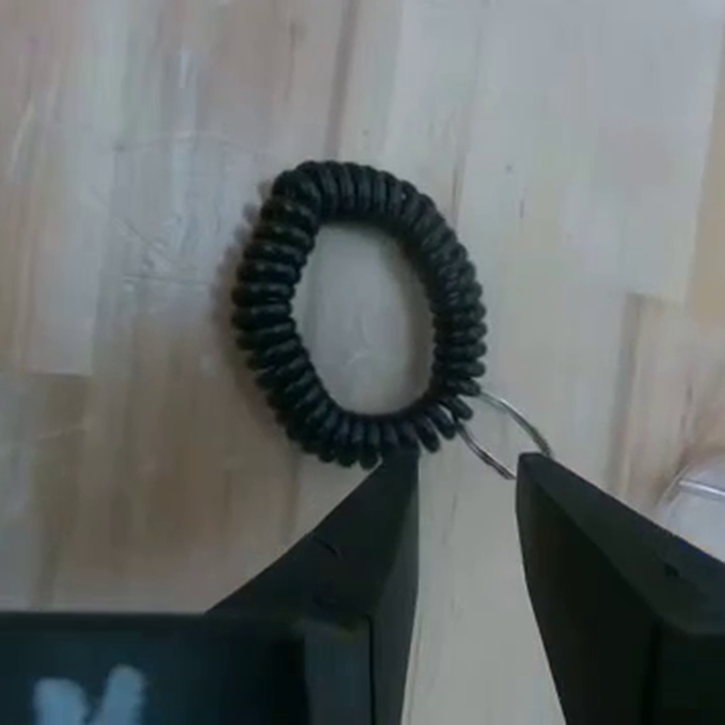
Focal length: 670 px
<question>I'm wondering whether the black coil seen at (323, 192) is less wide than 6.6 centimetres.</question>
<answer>yes</answer>
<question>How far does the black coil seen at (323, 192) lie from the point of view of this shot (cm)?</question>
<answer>Roughly 10.7 centimetres from the viewpoint.</answer>
